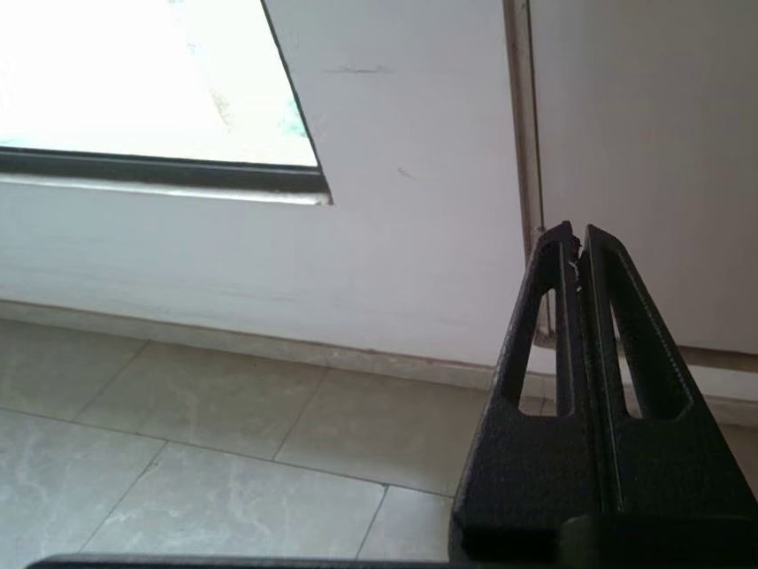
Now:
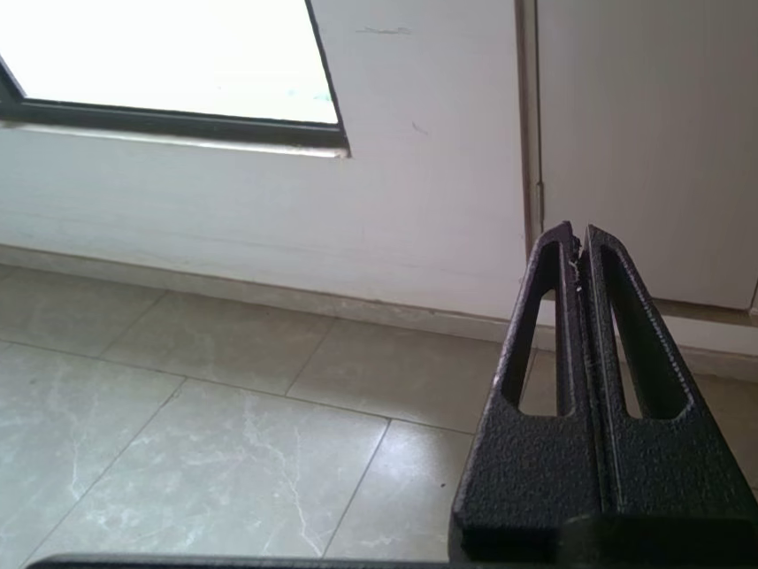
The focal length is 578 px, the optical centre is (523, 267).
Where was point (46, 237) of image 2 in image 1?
[18, 288]
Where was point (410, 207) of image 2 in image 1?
[400, 255]
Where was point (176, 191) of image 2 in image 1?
[149, 241]
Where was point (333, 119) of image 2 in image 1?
[311, 162]
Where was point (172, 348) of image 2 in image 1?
[153, 407]
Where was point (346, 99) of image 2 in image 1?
[323, 143]
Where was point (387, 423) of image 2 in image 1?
[384, 490]
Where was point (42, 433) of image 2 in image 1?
[10, 511]
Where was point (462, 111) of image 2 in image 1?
[451, 152]
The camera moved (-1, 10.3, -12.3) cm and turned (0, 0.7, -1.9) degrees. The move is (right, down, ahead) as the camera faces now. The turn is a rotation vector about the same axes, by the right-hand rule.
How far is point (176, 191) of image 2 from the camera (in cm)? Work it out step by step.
Same point in image 1: (149, 241)
Lens distortion: small
Without the rotation = (149, 241) rotated by (0, -0.7, 1.9) degrees = (140, 228)
Parallax in y = 228 − 191 = 37 px
Pixels from centre = 228 − 267 = -39 px
Depth = (focal length × move down − pixels from centre × move ahead) ÷ parallax = (578 × 10.3 − (-39) × (-12.3)) ÷ 37 = (5953.4 − 479.7) ÷ 37 = 5473.7 ÷ 37 = 147.9 cm
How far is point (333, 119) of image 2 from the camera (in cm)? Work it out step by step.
Same point in image 1: (311, 162)
Lens distortion: small
Without the rotation = (311, 162) rotated by (0, -0.7, 1.9) degrees = (307, 154)
Parallax in y = 154 − 119 = 35 px
Pixels from centre = 154 − 267 = -113 px
Depth = (focal length × move down − pixels from centre × move ahead) ÷ parallax = (578 × 10.3 − (-113) × (-12.3)) ÷ 35 = (5953.4 − 1389.9) ÷ 35 = 4563.5 ÷ 35 = 130.4 cm
